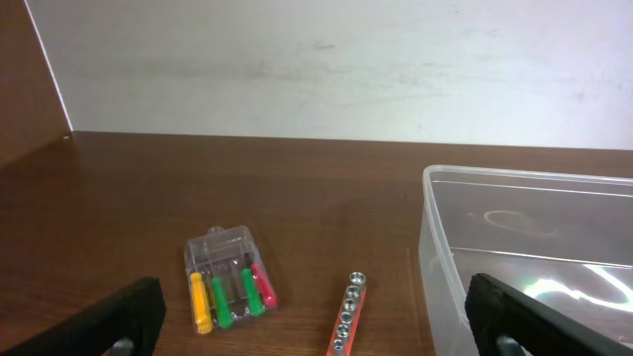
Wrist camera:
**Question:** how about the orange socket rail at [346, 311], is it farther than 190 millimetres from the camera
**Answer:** Yep

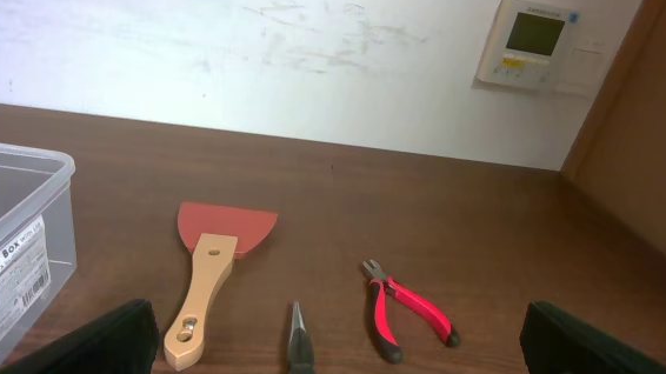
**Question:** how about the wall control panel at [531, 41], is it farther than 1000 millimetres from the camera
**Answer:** Nope

